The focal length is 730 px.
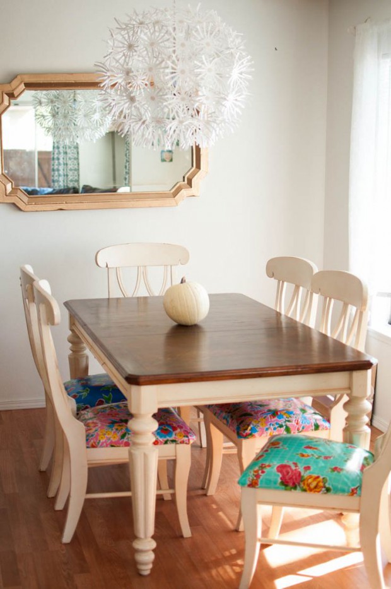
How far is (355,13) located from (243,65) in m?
1.83

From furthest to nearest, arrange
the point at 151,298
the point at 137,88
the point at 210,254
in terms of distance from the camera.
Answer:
1. the point at 210,254
2. the point at 151,298
3. the point at 137,88

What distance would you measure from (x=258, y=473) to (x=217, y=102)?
130cm

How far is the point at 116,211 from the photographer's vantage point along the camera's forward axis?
4.28 m

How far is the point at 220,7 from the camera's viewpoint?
14.1 ft

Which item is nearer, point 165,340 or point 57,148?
point 165,340

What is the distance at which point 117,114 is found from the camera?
2707 millimetres

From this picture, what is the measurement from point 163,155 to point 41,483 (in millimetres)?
2020

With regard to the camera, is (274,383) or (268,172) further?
(268,172)

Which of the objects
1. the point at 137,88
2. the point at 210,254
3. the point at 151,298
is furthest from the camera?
the point at 210,254

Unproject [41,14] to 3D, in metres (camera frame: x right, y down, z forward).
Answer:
(-0.85, -1.54, 4.04)

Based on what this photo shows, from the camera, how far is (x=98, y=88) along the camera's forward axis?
4.11 metres

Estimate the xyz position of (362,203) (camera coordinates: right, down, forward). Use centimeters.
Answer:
(89, -48, 390)

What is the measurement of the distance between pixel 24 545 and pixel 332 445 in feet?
3.85

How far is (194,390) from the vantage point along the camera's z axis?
2.24 meters

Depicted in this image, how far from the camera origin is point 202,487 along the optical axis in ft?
10.3

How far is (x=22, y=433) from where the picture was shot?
3.87 metres

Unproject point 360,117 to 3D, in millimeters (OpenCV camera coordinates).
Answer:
(864, -929, 3846)

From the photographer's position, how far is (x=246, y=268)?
4.56m

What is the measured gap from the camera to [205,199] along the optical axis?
443 centimetres

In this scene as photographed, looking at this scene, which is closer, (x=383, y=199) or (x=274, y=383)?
(x=274, y=383)

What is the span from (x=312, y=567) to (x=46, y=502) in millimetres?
1137

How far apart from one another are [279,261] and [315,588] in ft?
5.33
